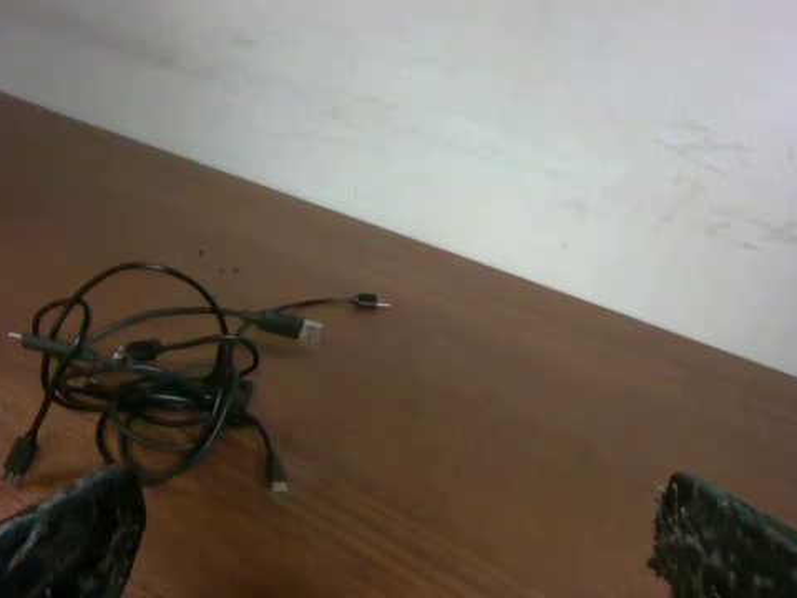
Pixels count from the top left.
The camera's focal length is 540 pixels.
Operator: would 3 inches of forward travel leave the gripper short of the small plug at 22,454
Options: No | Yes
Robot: Yes
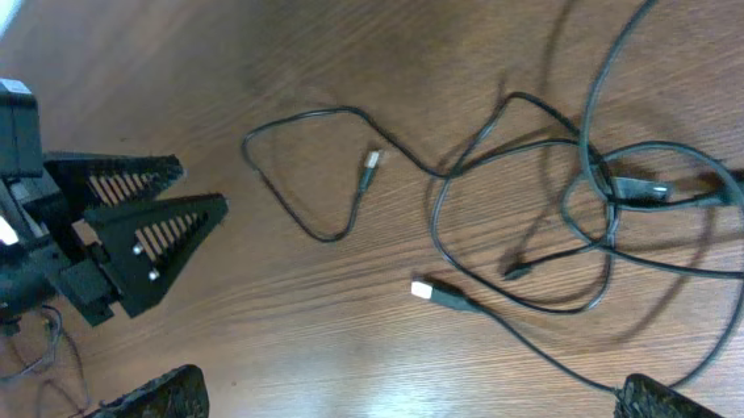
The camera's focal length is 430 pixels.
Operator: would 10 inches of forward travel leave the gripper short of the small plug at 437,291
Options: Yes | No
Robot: No
